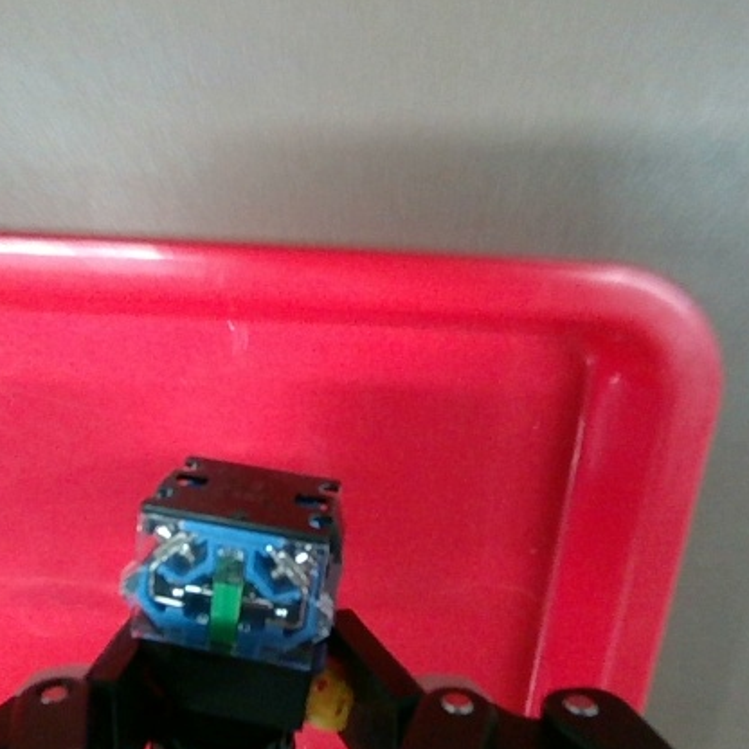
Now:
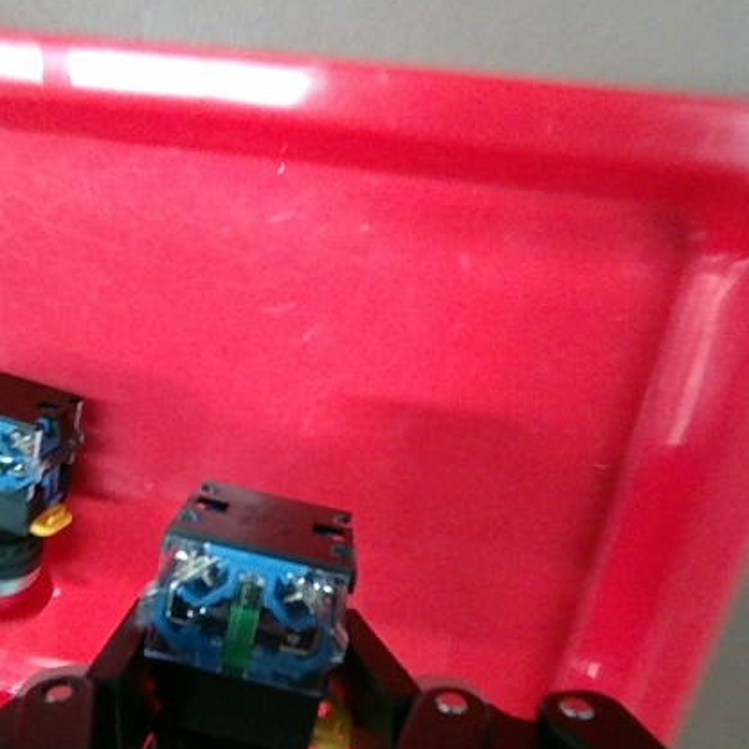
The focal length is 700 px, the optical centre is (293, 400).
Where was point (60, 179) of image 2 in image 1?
[16, 348]
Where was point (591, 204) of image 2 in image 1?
[501, 336]
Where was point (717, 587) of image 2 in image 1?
[645, 647]
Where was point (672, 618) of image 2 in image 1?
[613, 678]
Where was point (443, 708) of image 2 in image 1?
on the gripper
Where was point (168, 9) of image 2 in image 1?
[113, 195]
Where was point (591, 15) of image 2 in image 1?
[482, 186]
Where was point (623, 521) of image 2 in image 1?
[559, 595]
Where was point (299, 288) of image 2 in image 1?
[254, 427]
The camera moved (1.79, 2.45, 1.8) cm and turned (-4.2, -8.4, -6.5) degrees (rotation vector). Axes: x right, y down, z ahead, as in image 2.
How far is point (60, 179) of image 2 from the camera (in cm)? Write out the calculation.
In image 1: (16, 348)
Lens distortion: small
With the camera's turn undone = (16, 348) rotated by (4.2, 8.4, 6.5) degrees = (137, 275)
Disparity in y = 275 − 179 = 96 px
Pixels from centre = 275 − 400 = -125 px
Depth = (focal length × move down − pixels from centre × move ahead) ÷ disparity = (700 × 2.45 − (-125) × 1.8) ÷ 96 = (1715 − (-225)) ÷ 96 = 1940 ÷ 96 = 20.2 cm
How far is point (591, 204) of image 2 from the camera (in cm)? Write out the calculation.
In image 1: (501, 336)
Lens distortion: small
With the camera's turn undone = (501, 336) rotated by (4.2, 8.4, 6.5) degrees = (630, 310)
Disparity in y = 310 − 204 = 106 px
Pixels from centre = 310 − 400 = -90 px
Depth = (focal length × move down − pixels from centre × move ahead) ÷ disparity = (700 × 2.45 − (-90) × 1.8) ÷ 106 = (1715 − (-162)) ÷ 106 = 1877 ÷ 106 = 17.7 cm
